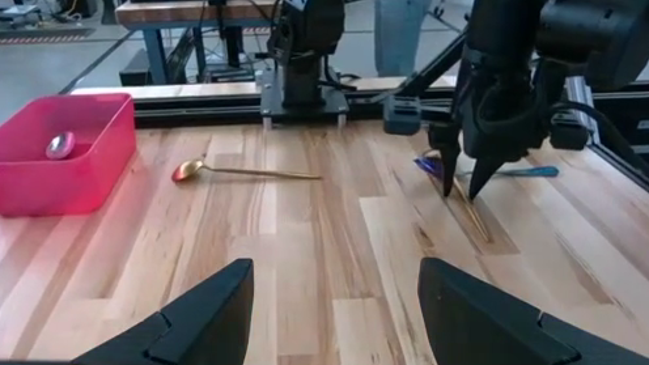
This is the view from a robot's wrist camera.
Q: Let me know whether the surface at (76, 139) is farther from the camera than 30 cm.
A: yes
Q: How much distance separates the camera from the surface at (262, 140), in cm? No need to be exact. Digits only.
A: 58
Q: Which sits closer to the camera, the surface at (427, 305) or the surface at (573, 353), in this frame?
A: surface at (573, 353)
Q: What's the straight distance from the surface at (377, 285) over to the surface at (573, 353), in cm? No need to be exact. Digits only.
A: 30
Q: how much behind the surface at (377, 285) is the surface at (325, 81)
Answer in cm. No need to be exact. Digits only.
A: 28
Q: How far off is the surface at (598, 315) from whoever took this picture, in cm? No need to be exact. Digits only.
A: 33
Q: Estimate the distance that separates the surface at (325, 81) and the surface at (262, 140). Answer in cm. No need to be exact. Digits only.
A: 14
